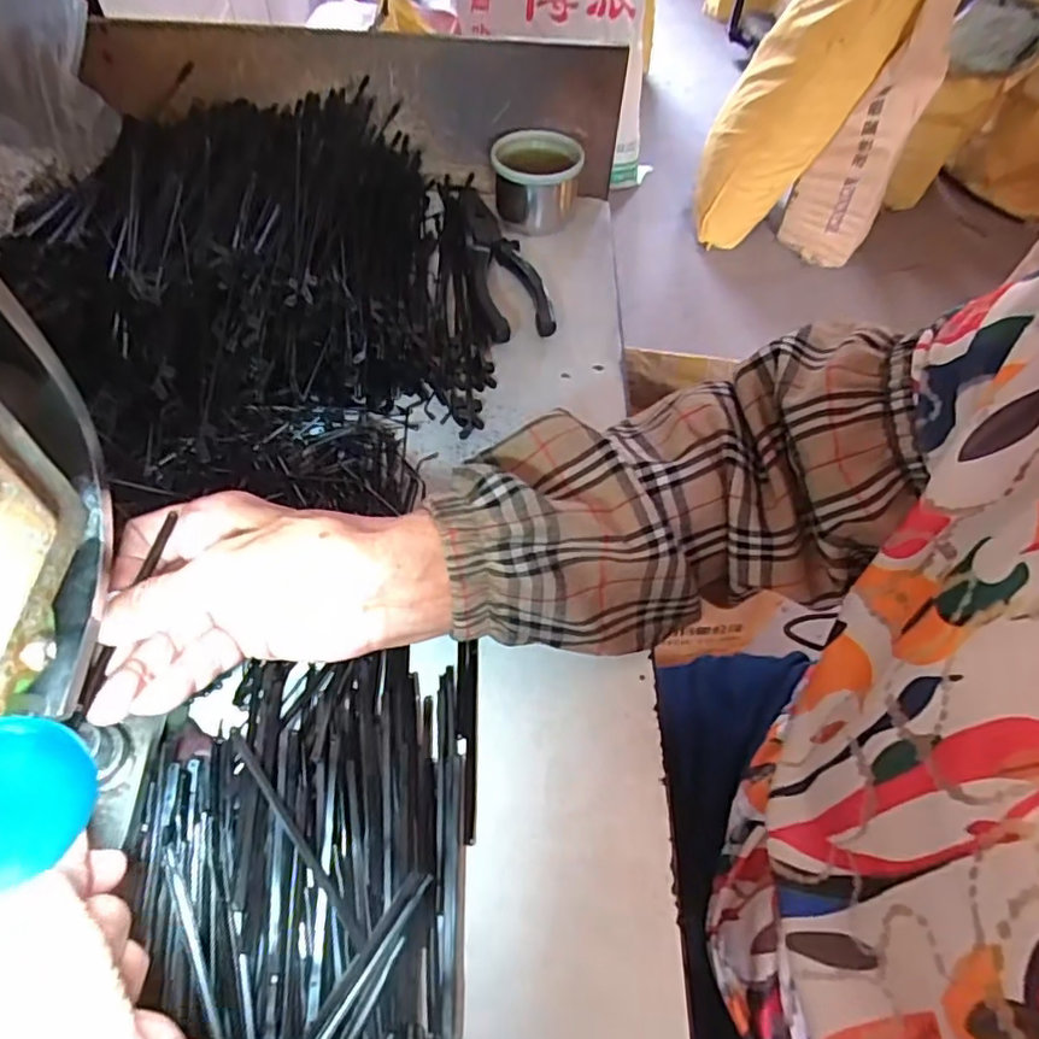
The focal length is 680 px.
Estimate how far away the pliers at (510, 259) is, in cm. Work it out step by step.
Opposite edges: (464, 187), (551, 335)
Actual size across the view ≈ 13.0 cm
Apparent size = sqrt((551 - 464)^2 + (335 - 187)^2) = 172 px
Distance from the camera = focal length * actual size / apparent size = 680 * 13.0 / 172 = 51.4 cm
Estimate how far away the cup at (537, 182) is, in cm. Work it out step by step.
Opposite edges: (537, 130), (537, 235)
Actual size across the view ≈ 8.3 cm
Apparent size = 235 - 130 = 105 px
Distance from the camera = focal length * actual size / apparent size = 680 * 8.3 / 105 = 53.8 cm
